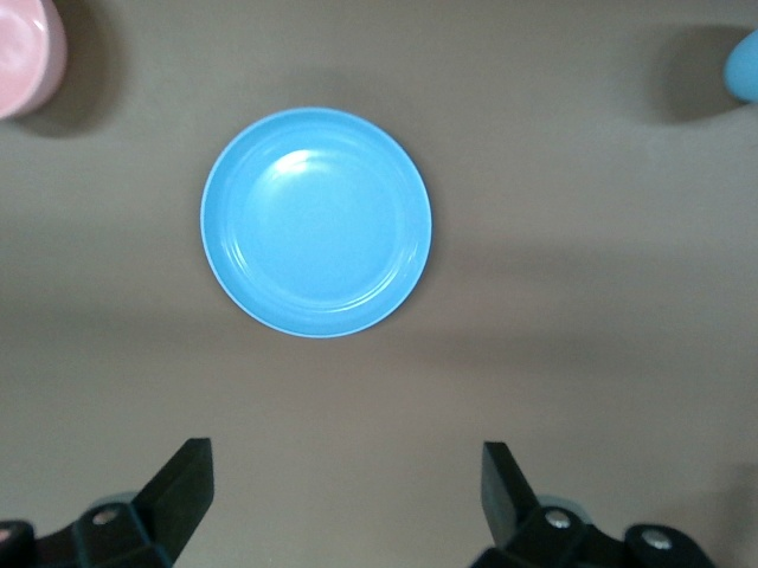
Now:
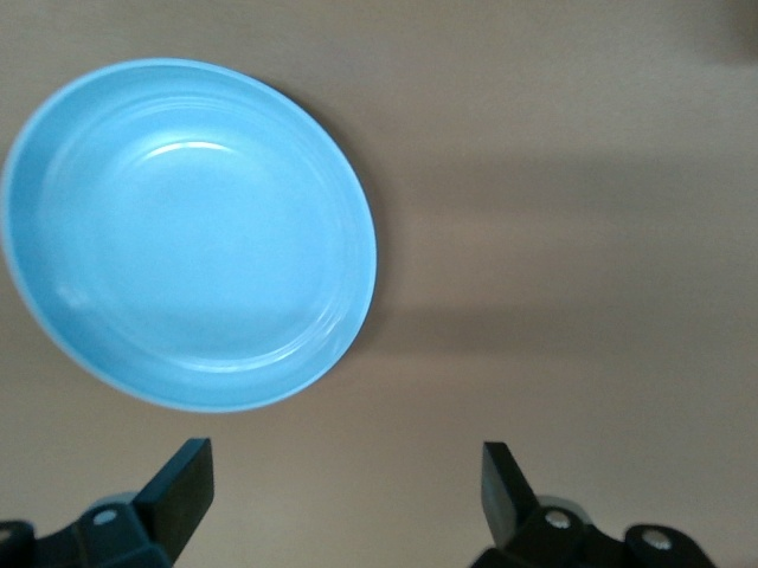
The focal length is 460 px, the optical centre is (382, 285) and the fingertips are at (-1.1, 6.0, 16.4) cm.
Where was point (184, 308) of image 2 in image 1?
[296, 267]
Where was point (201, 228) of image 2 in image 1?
[317, 213]
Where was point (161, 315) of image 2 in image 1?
[280, 271]
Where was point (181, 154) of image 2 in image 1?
[311, 164]
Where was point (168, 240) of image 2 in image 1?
[294, 220]
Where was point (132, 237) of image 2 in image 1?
[271, 216]
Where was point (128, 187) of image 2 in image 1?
[275, 184]
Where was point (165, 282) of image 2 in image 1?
[287, 248]
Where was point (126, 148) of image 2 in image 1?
[277, 159]
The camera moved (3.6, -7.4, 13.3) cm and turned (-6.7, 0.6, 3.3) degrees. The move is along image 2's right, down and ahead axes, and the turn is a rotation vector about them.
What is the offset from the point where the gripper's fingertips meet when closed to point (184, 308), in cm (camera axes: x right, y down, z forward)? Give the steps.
Same point in image 1: (296, 267)
Lens distortion: small
With the camera's turn undone = (296, 267) rotated by (6.7, -0.6, -3.3) degrees = (288, 218)
Parallax in x = 288 − 184 = 104 px
Pixels from centre = 288 − 382 = -94 px
Depth = (focal length × move right − pixels from centre × move ahead) / parallax = (460 × 3.6 − (-94) × 13.3) / 104 = (1656 − (-1250.2)) / 104 = 2906.2 / 104 = 27.9 cm
Right of the camera = (x − centre x) × depth / focal length = (184 − 382) × 27.9 / 460 = -12.0 cm
Down from the camera = (y − centre y) × depth / focal length = (308 − 285) × 27.9 / 460 = 1.4 cm
From the fingertips = (right, down, depth) − fingertips = (-12.0, 1.4, 27.9) − (-1.1, 6.0, 16.4) = (-10.9, -4.6, 11.5) cm
Would closing now pinch that exact spot? no
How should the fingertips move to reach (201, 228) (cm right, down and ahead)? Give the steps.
Same point in image 1: (317, 213)
Lens distortion: small
With the camera's turn undone = (317, 213) rotated by (6.7, -0.6, -3.3) degrees = (305, 161)
Parallax in x = 305 − 201 = 104 px
Pixels from centre = 305 − 382 = -77 px
Depth = (focal length × move right − pixels from centre × move ahead) / parallax = (460 × 3.6 − (-77) × 13.3) / 104 = (1656 − (-1024.1)) / 104 = 2680.1 / 104 = 25.8 cm
Right of the camera = (x − centre x) × depth / focal length = (201 − 382) × 25.8 / 460 = -10.2 cm
Down from the camera = (y − centre y) × depth / focal length = (228 − 285) × 25.8 / 460 = -3.2 cm
From the fingertips = (right, down, depth) − fingertips = (-10.2, -3.2, 25.8) − (-1.1, 6.0, 16.4) = (-9.1, -9.2, 9.4) cm
Would closing now pinch that exact spot? no
